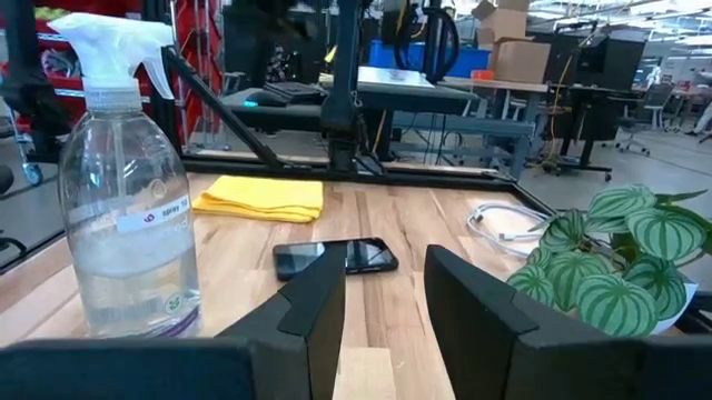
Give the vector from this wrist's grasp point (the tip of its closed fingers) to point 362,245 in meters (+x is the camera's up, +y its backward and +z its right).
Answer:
(-0.039, -0.374, 0.002)

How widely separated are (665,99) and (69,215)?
6.43 meters

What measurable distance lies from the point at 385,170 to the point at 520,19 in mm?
3366

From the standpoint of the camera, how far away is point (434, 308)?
0.10 m

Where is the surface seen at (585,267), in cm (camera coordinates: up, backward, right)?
(-6.4, -34.7, 22.6)

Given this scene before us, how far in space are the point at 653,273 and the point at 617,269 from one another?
27 millimetres

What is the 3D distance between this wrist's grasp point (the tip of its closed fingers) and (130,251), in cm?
22.7

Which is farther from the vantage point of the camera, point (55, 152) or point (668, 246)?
point (55, 152)

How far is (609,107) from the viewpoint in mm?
4161

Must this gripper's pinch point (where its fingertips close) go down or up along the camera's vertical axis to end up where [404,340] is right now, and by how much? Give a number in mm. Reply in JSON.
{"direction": "down", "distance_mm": 112}

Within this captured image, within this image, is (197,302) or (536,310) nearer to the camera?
(536,310)

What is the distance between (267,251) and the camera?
1.526ft

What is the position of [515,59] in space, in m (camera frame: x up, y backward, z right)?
(1.321, -3.322, 1.510)

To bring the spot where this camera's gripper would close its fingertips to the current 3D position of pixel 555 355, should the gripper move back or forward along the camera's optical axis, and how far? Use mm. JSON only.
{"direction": "back", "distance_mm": 60}

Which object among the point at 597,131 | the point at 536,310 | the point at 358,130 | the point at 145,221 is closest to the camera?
the point at 536,310

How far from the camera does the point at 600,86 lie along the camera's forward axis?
13.479 feet

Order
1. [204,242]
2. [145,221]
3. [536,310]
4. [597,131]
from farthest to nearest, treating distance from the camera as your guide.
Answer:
[597,131], [204,242], [145,221], [536,310]

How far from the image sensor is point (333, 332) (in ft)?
0.25

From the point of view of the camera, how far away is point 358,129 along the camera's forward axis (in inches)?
28.63

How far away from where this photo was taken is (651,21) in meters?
4.46

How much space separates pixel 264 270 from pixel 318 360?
0.38 m

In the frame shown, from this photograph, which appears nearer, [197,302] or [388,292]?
[197,302]

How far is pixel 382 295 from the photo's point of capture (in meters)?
0.40

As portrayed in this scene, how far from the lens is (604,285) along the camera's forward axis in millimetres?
311

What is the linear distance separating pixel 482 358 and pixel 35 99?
36.19 inches

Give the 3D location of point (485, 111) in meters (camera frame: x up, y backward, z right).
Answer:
(0.902, -3.598, 1.328)

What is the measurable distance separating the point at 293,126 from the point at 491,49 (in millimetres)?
3046
